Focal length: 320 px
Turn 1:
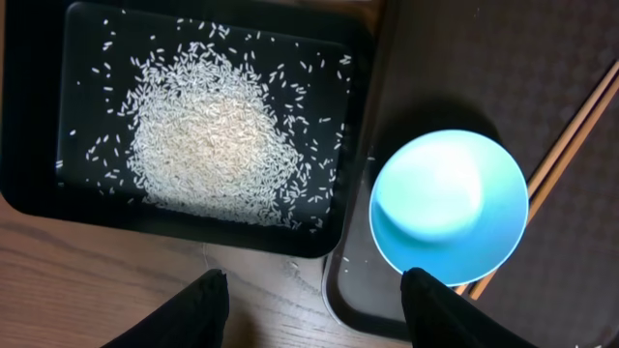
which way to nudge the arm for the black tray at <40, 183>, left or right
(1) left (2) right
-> 1
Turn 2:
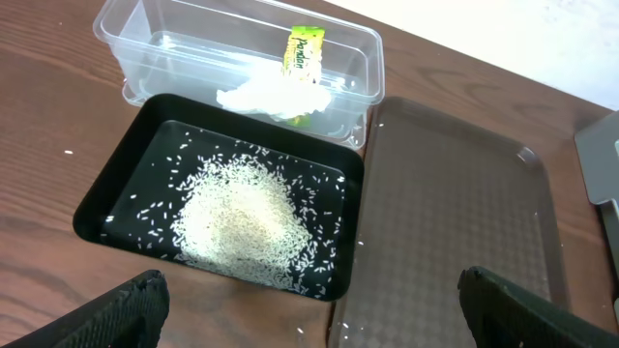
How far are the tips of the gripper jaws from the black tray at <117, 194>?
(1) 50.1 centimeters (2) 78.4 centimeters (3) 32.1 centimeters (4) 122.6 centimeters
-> 3
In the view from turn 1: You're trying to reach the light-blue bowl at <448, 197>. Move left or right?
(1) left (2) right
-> 2
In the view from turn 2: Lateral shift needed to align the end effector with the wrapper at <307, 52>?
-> 0.7 centimeters left
